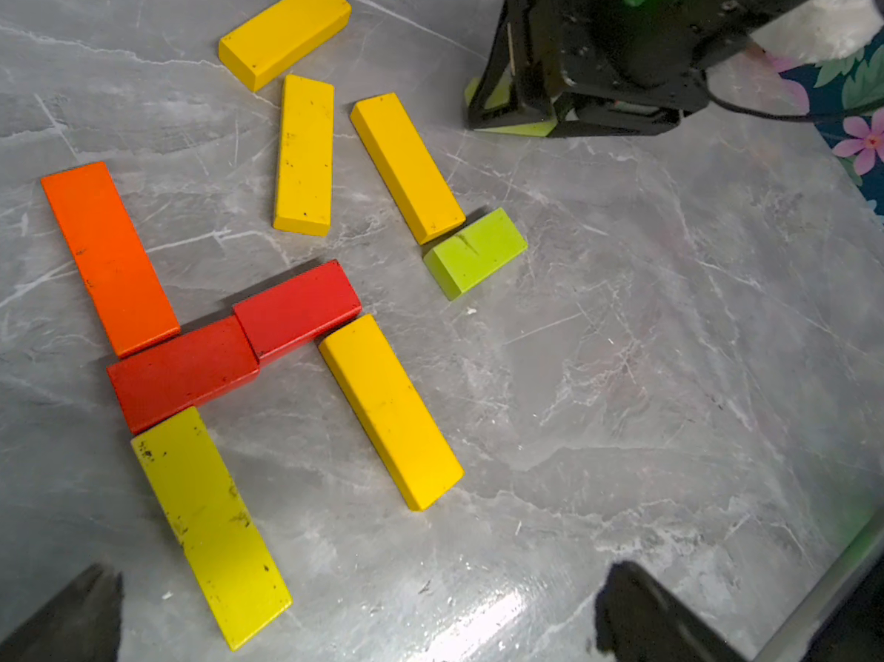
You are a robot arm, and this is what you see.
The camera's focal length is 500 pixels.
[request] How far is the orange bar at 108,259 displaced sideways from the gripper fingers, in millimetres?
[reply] 121 millimetres left
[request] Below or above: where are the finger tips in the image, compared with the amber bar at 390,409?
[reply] below
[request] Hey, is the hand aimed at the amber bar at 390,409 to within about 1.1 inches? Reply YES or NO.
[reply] NO
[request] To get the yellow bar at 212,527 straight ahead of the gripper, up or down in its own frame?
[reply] down
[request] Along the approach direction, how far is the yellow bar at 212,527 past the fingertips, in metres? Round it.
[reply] about 0.08 metres
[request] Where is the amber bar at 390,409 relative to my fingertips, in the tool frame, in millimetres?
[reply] 8 millimetres right, then 66 millimetres down, then 136 millimetres forward
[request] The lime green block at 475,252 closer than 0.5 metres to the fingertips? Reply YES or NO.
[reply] YES
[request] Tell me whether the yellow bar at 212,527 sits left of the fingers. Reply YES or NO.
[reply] YES
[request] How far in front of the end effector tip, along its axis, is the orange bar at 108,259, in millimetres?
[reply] about 151 millimetres
